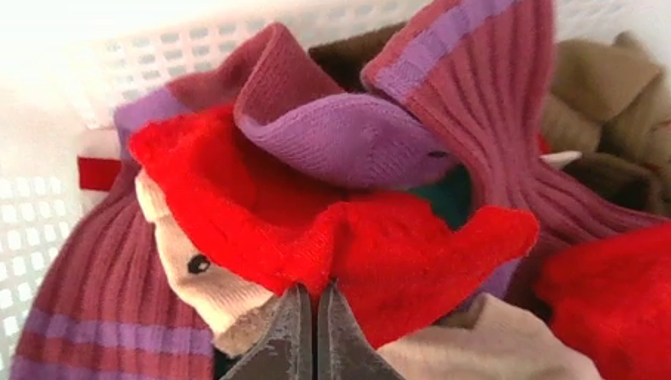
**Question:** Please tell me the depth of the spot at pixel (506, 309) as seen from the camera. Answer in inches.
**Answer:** Approx. 9.0in

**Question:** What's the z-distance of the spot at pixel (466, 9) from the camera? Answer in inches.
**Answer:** Approx. 7.6in

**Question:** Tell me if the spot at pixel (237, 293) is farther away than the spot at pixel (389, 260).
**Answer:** Yes

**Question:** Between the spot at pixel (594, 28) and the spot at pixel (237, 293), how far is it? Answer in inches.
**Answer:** Approx. 8.5in

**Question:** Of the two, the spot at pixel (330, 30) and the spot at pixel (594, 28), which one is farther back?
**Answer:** The spot at pixel (594, 28)

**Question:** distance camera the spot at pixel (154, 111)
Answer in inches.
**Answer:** Approx. 10.4in

